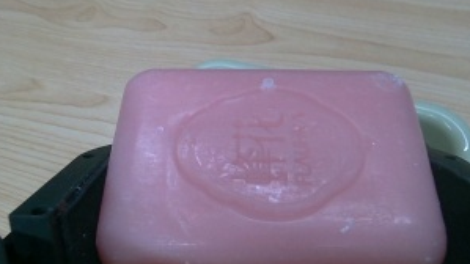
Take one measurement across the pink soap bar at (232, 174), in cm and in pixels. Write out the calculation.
True span ≈ 7.3 cm
Edge pixels: (108, 173), (430, 178)
Apparent span = √((430 - 108)² + (178 - 173)²) = 322 px
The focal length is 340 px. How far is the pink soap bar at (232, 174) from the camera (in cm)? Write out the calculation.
Distance from the camera = focal length · true span / apparent span = 340 · 7.3 / 322 = 7.7 cm
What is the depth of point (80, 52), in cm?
21.0
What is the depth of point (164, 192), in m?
0.075
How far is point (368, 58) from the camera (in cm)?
18.2
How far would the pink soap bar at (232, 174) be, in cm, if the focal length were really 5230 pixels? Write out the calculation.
Distance from the camera = focal length · true span / apparent span = 5230 · 7.3 / 322 = 118.6 cm
